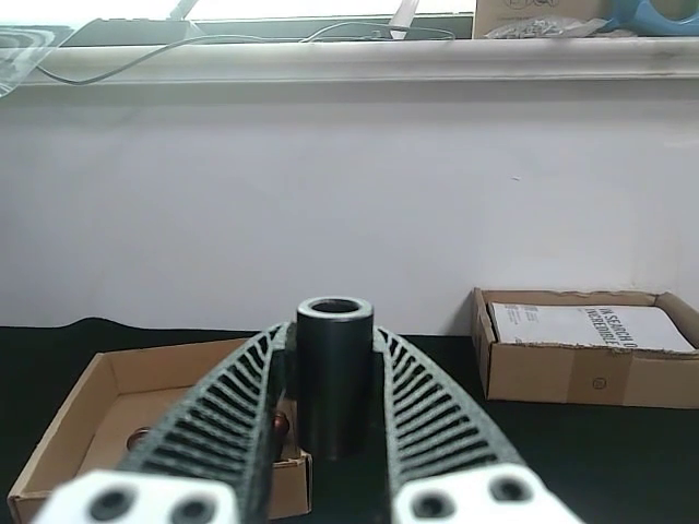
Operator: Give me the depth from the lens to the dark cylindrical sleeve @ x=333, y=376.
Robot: 12.0 cm
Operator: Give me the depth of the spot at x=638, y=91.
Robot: 39.9 cm
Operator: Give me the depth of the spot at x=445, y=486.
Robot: 7.6 cm
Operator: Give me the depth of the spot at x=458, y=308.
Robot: 48.6 cm
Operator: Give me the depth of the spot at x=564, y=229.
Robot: 45.2 cm
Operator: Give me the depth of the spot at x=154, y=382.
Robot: 40.4 cm
